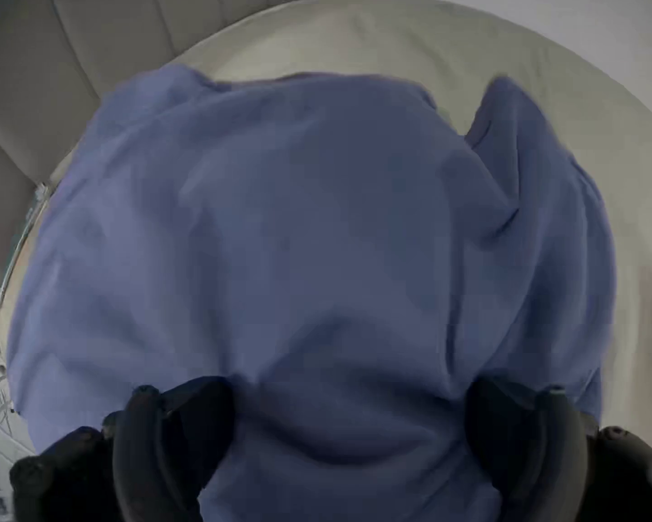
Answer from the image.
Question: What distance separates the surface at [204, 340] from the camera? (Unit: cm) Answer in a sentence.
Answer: The surface at [204, 340] appears at a camera distance of 9.4 centimeters.

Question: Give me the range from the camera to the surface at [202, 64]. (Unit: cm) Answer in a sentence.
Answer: The depth at the surface at [202, 64] is 24.7 centimeters.

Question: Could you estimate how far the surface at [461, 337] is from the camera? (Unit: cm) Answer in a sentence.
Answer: The surface at [461, 337] lies at roughly 8.2 centimeters from the camera.

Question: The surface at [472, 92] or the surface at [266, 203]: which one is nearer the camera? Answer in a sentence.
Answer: Comparing the surface at [472, 92] with the surface at [266, 203], the nearer to the camera is the surface at [266, 203].

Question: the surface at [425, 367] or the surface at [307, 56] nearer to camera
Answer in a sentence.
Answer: The nearer to the camera, of the surface at [425, 367] and the surface at [307, 56], is the surface at [425, 367].

